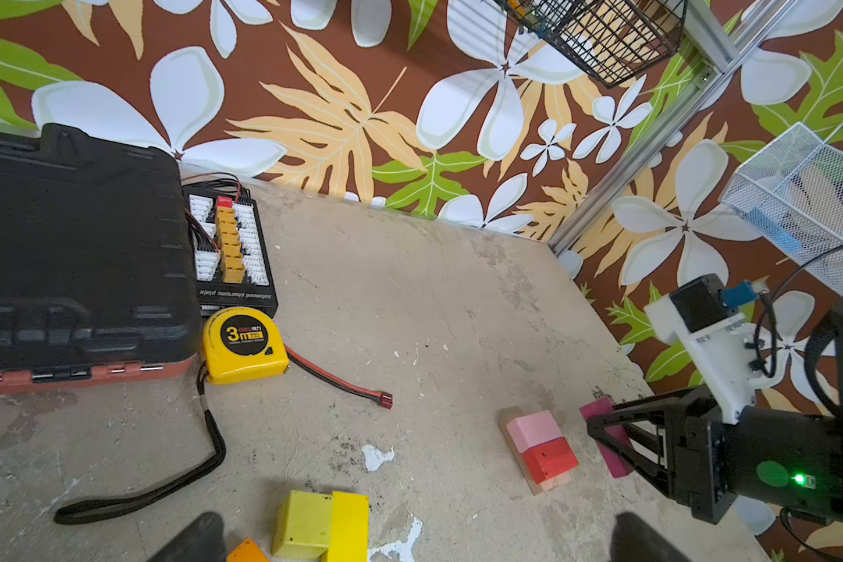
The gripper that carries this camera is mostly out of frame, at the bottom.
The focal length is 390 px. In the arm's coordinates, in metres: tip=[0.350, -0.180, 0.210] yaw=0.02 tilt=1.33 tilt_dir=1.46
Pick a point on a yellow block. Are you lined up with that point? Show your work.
Yellow block: at (344, 560)
Spot straight below the gripper: below the image
Error right in the image ≈ 0.048 m
Error up in the image ≈ 0.054 m
Image right, in the arm's axes = (cos(yaw), sin(yaw)) = (cos(0.02), sin(0.02)) = (1.000, 0.020)
Image up, in the arm's axes = (-sin(yaw), cos(yaw)) = (-0.020, 1.000)
Move = error right · image right + error up · image up = 0.048 · (1.000, 0.020) + 0.054 · (-0.020, 1.000) = (0.047, 0.055) m
Target = tip + move = (0.350, -0.180) + (0.047, 0.055) = (0.397, -0.125) m
Distance to move = √(0.047² + 0.055²) = 0.072 m
Lined up (within 0.02 m)? 0.072 ≥ 0.02, so no
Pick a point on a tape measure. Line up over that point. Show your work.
Tape measure: at (243, 347)
Spot straight below the gripper: below the image
Error right in the image ≈ -0.057 m
Error up in the image ≈ 0.171 m
Image right, in the arm's axes = (cos(yaw), sin(yaw)) = (cos(0.02), sin(0.02)) = (1.000, 0.020)
Image up, in the arm's axes = (-sin(yaw), cos(yaw)) = (-0.020, 1.000)
Move = error right · image right + error up · image up = -0.057 · (1.000, 0.020) + 0.171 · (-0.020, 1.000) = (-0.060, 0.170) m
Target = tip + move = (0.350, -0.180) + (-0.060, 0.170) = (0.290, -0.010) m
Distance to move = √((-0.060)² + 0.170²) = 0.180 m
Lined up before moving (within 0.02 m)? 0.180 ≥ 0.02, so no
